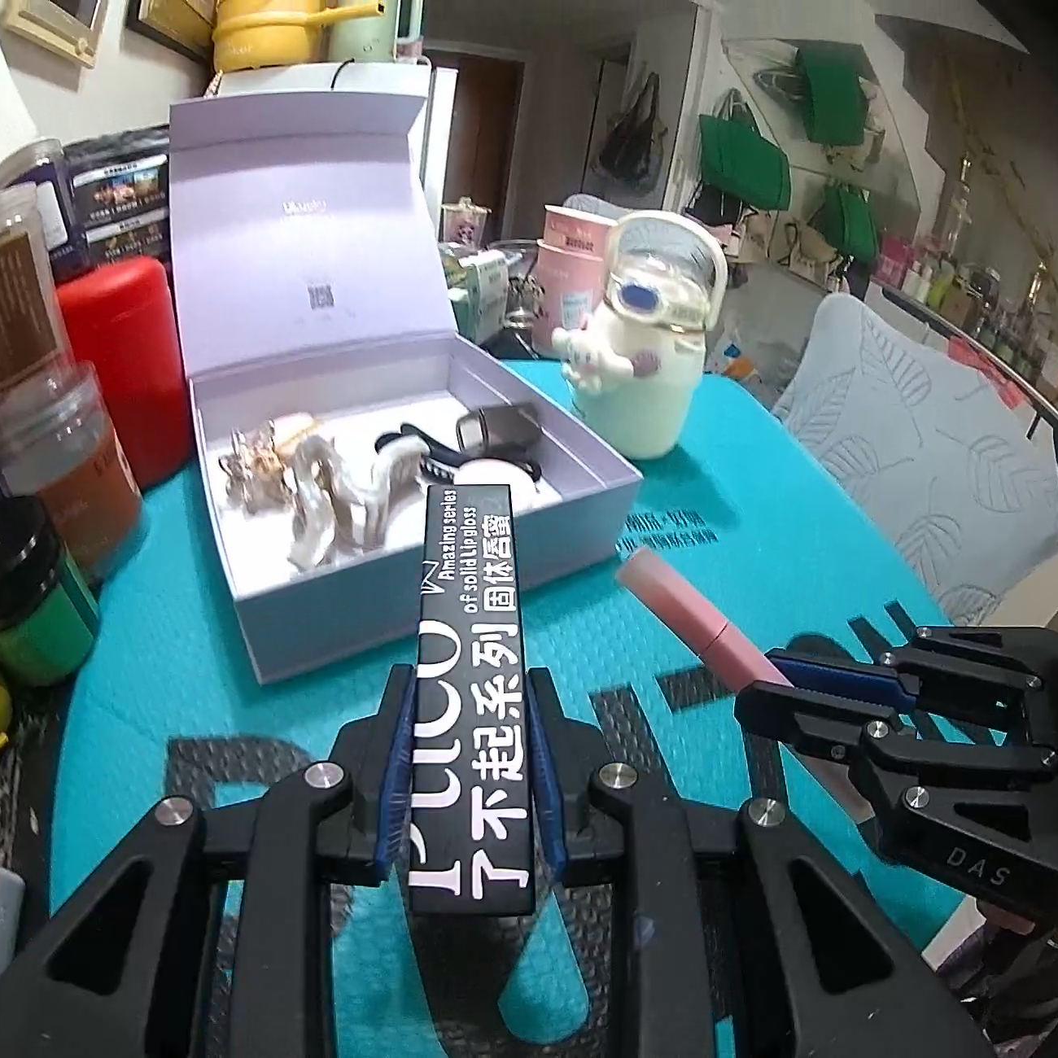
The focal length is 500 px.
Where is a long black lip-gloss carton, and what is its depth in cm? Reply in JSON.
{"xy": [469, 832], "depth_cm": 8.7}
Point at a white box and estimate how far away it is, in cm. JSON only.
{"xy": [293, 192], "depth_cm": 31.3}
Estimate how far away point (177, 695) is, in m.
0.199
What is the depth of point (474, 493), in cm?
14.3
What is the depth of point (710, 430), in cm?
44.6
